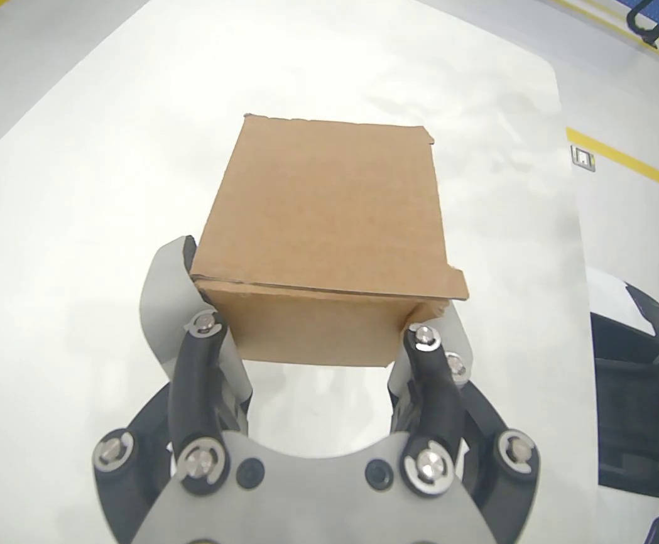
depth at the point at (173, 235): 9.5 inches.
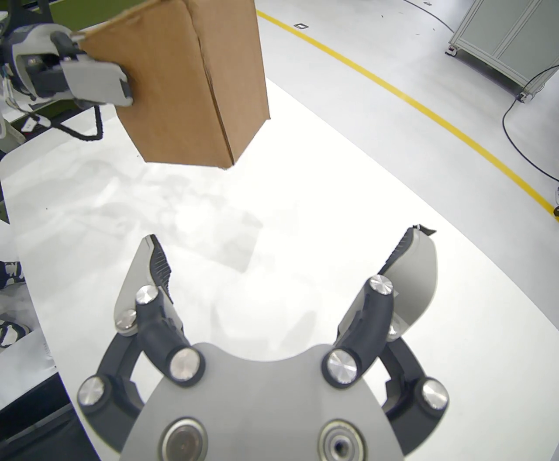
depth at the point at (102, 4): 14.8 inches.
